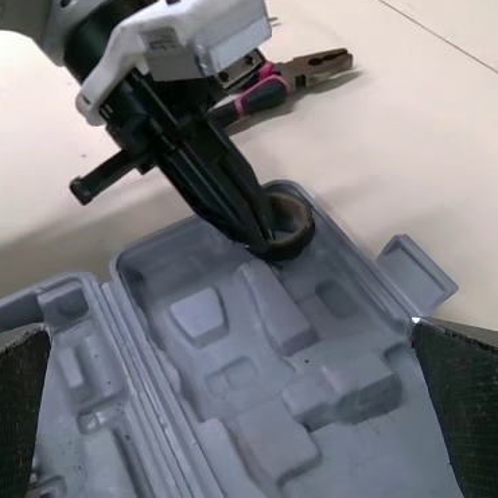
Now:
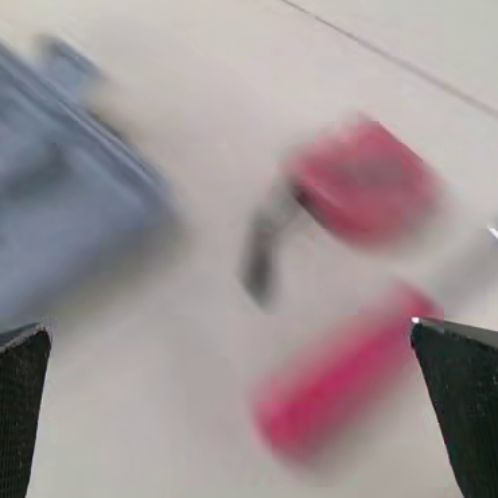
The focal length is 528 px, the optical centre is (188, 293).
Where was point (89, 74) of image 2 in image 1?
[446, 292]
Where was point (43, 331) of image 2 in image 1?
on the gripper
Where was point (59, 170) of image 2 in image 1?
[396, 398]
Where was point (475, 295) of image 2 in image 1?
out of view
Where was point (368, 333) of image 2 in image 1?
out of view
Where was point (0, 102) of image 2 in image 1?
[330, 294]
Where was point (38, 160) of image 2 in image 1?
[371, 379]
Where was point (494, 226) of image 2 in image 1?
out of view
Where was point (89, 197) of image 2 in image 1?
[433, 447]
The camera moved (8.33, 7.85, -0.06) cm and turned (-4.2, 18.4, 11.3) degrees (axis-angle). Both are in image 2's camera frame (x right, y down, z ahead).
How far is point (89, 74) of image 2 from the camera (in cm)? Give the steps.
Match in image 1: (446, 292)
Lens distortion: small
With the camera's turn undone = (446, 292) rotated by (4.2, -18.4, -11.3) degrees = (252, 225)
Shift in x = 252 − 89 = 163 px
Pixels from centre = 252 − 188 = 64 px
Depth = (focal length × move right − pixels from centre × move ahead) / shift = (528 × 8.33 − 64 × (-0.06)) / 163 = (4398.24 − (-3.84)) / 163 = 4402.08 / 163 = 27.0 cm
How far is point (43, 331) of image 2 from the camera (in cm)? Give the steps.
Match in image 1: it moves with the camera, so can't triangulate
Depth ≈ 10.1 cm
